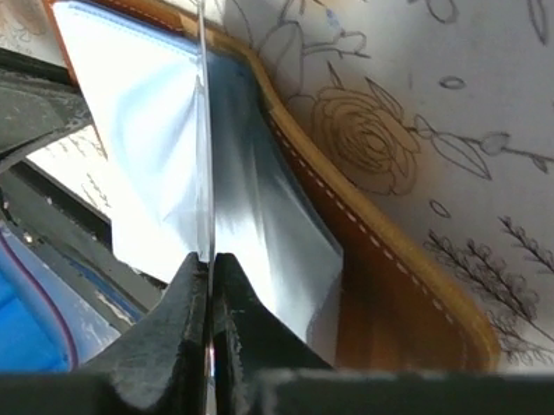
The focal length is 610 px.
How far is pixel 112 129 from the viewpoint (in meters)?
0.187

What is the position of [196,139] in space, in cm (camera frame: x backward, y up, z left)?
(-16.0, 1.8, 2.2)

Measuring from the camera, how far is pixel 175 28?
14.6cm

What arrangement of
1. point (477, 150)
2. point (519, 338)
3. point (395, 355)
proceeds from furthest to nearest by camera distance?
point (395, 355) > point (519, 338) > point (477, 150)

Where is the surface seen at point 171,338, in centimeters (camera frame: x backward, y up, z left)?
(-9.0, -2.0, 1.6)

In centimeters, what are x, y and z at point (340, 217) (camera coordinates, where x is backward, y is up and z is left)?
(-14.2, -0.2, -1.4)

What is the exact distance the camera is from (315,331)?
0.531ft

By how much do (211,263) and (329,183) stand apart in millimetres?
32

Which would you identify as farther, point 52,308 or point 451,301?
point 52,308

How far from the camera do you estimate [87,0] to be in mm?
163

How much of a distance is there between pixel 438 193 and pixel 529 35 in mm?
40

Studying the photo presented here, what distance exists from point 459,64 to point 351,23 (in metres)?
0.021

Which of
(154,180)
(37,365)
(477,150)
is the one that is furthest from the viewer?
(37,365)

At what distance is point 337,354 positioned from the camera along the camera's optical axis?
0.569 ft

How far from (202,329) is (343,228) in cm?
5.5

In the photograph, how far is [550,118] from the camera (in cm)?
9.5

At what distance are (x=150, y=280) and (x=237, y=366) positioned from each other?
0.763ft

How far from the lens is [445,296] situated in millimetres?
136

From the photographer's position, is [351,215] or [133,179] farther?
[133,179]

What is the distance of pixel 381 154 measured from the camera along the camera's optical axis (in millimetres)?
126

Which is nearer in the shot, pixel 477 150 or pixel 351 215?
pixel 477 150

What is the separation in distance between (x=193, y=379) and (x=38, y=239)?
1.290 ft

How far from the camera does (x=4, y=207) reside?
17.86 inches
